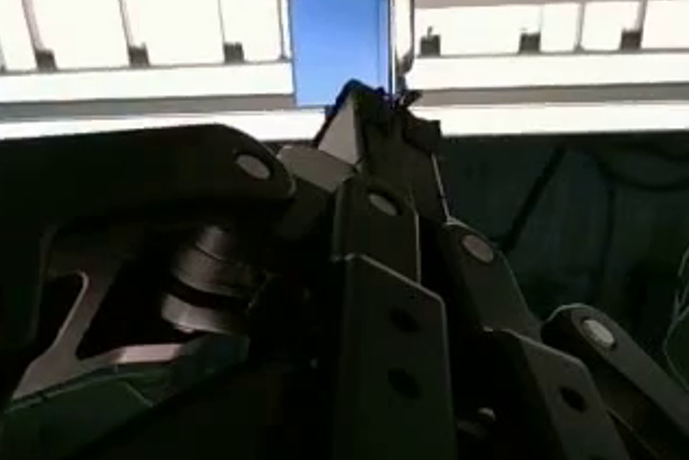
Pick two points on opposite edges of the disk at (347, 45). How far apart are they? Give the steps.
Actual size ≈ 2.0 cm
Endpoints: (293, 45), (389, 45)
Size in pixels = 389 - 293 = 96 px
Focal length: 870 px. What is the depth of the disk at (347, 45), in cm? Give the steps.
Depth = focal length · actual size / size in pixels = 870 · 2.0 / 96 = 18.1 cm
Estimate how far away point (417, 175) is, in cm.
14.2
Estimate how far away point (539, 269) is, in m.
1.371
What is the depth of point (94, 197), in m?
0.094
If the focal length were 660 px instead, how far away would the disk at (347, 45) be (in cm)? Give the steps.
Depth = focal length · actual size / size in pixels = 660 · 2.0 / 96 = 13.8 cm
